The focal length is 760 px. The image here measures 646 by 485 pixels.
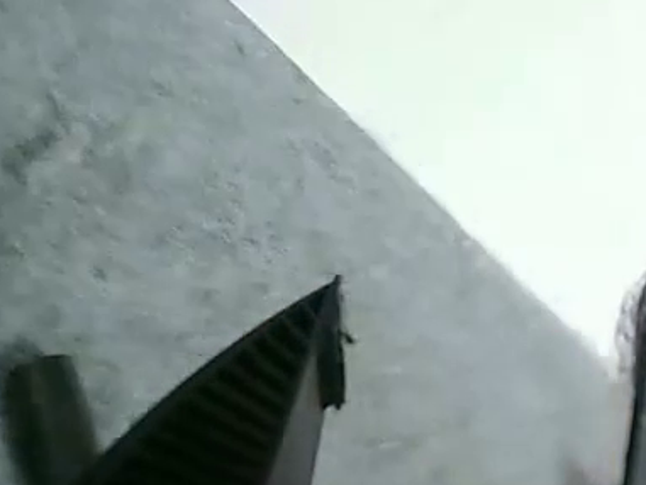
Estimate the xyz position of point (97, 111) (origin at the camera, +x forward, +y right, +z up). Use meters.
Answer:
(0.289, -0.083, 0.049)

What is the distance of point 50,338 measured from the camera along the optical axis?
0.22 meters

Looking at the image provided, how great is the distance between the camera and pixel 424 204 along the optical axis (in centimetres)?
45.0

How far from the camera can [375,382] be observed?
0.32 meters

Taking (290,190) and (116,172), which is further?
(290,190)

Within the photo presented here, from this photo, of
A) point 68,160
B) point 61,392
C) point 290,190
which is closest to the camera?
point 61,392

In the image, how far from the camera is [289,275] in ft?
1.04

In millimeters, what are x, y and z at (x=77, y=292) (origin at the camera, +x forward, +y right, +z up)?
(238, -73, -15)

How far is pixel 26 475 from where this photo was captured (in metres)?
0.20

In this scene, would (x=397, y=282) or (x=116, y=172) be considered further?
(x=397, y=282)

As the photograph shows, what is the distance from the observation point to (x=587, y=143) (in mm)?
434

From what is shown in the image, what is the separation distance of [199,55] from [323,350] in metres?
0.26

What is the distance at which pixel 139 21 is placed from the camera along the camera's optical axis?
1.112 feet

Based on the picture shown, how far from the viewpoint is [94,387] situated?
0.23 meters

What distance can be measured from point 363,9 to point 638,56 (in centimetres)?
15.5

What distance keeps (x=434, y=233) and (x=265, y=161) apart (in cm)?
13.0

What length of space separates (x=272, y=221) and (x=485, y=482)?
14.6 cm

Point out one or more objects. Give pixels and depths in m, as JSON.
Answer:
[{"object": "spare sleeve", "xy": [41, 418], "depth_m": 0.199}]
